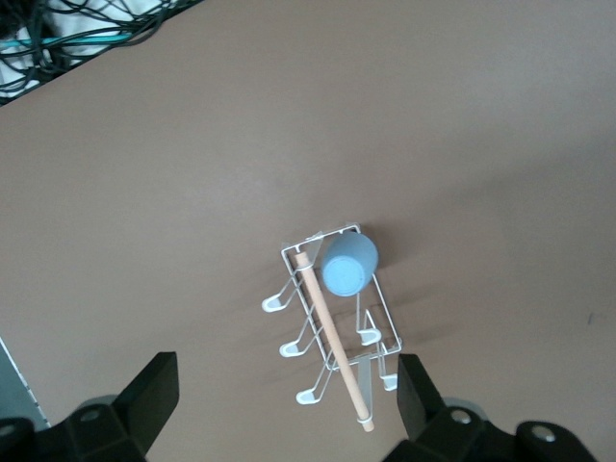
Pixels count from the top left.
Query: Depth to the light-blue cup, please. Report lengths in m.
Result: 0.462 metres
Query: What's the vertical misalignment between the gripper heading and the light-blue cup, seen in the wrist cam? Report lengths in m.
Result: up: 0.011 metres
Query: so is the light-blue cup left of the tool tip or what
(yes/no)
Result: no
